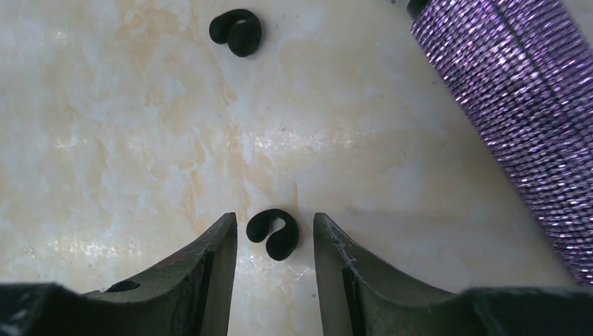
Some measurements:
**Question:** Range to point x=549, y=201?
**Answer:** 11.5cm.

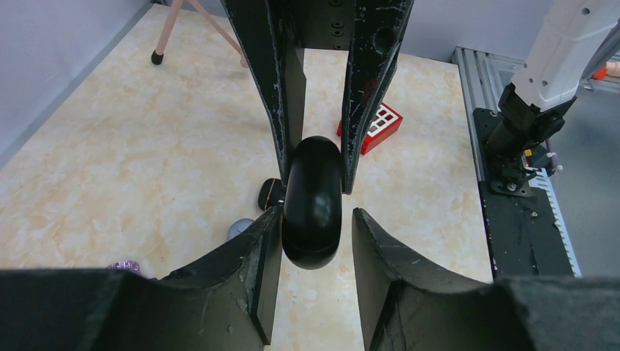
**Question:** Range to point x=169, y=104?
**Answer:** 54.6cm.

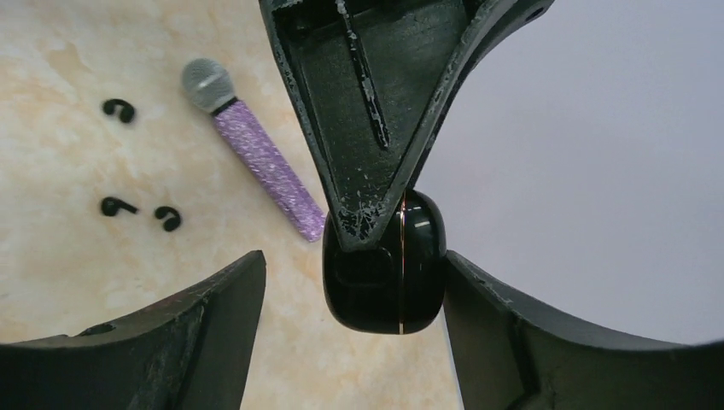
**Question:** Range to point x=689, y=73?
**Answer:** 41.7cm.

